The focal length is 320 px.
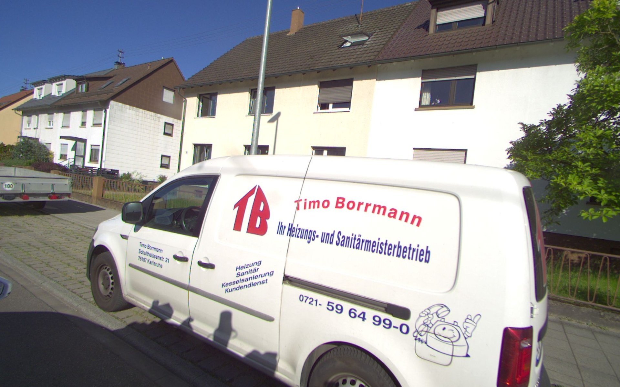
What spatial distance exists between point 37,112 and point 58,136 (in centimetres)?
586

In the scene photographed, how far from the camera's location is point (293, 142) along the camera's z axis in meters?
14.2

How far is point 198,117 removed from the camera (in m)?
18.0

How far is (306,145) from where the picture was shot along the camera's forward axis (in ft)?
45.1

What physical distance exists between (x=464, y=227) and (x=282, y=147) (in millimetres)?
13208

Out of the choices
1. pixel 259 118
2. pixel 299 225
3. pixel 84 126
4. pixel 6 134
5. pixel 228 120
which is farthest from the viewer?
pixel 6 134

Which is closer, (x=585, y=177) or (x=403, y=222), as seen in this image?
(x=403, y=222)

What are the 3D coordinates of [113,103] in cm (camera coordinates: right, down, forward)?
(-1449, -696, 2334)

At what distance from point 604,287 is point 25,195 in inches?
486

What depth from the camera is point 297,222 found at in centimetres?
217

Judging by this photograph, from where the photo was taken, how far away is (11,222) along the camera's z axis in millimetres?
7522

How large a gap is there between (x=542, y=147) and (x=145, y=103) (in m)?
26.7

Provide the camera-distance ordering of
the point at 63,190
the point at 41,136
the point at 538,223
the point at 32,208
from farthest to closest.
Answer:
the point at 41,136
the point at 32,208
the point at 63,190
the point at 538,223

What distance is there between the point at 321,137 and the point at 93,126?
2063 cm

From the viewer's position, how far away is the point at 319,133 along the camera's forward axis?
13.4m

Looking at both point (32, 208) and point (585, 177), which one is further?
point (32, 208)

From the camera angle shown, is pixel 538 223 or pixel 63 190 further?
pixel 63 190

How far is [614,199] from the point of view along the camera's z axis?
15.4 ft

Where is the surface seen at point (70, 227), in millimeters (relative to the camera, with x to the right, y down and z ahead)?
(-5718, 583, 7555)

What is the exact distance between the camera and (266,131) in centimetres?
1499

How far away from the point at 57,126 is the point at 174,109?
10801 millimetres

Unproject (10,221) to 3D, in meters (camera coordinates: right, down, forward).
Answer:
(-7.18, 0.44, 7.59)

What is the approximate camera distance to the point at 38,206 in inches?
367
